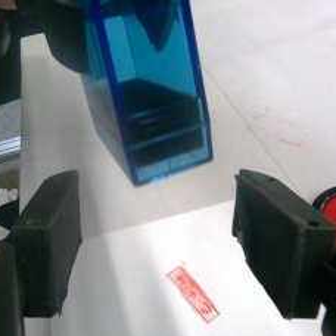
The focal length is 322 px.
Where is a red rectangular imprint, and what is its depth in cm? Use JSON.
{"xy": [193, 292], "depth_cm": 18.7}
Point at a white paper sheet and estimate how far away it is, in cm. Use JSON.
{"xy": [127, 295], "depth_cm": 19.2}
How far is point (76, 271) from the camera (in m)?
0.207
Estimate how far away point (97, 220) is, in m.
0.230
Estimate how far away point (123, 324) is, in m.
0.181
